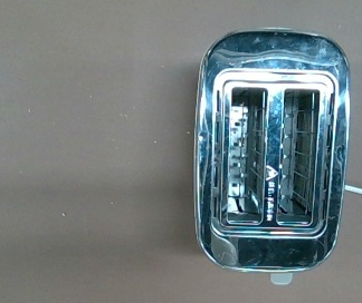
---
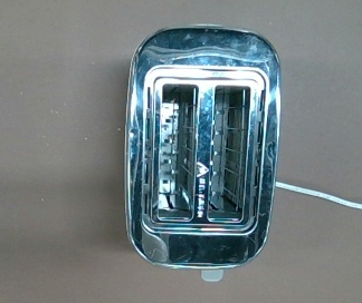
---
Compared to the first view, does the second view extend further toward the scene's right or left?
right
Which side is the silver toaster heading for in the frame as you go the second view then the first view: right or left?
right
